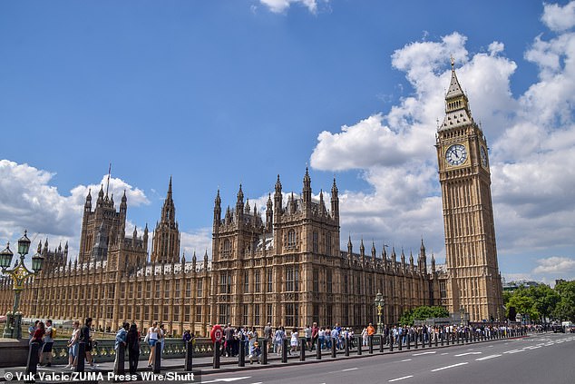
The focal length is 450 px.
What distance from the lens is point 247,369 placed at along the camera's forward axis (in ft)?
77.5

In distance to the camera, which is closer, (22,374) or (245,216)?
(22,374)

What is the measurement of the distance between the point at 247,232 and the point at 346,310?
17833 mm

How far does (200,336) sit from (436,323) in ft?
120

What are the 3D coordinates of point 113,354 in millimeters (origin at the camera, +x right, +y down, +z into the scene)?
(-9554, 8930, 24484)

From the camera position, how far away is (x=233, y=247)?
2534 inches

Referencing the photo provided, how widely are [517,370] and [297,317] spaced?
1413 inches

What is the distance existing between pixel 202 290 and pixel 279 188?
2568cm

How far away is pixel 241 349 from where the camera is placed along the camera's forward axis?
24.8 metres

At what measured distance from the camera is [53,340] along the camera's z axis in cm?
2047

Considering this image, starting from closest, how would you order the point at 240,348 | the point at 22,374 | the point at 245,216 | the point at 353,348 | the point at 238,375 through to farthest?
the point at 22,374
the point at 238,375
the point at 240,348
the point at 353,348
the point at 245,216

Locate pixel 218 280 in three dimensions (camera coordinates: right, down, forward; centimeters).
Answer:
(-1019, 1292, 6538)

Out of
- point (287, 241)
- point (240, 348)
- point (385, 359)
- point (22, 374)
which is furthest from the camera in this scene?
point (287, 241)

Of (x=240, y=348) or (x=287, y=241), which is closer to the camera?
(x=240, y=348)

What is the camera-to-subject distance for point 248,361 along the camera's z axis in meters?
27.4

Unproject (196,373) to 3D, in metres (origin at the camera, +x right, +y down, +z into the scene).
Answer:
(-4.24, 8.44, 20.72)

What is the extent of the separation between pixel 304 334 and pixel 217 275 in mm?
18454

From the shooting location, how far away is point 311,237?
54.8 m

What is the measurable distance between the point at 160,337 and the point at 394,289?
61.7 meters

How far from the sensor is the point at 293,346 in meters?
34.2

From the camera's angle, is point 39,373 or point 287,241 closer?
point 39,373

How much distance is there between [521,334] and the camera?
74.4 meters

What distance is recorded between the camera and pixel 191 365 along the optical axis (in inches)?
854
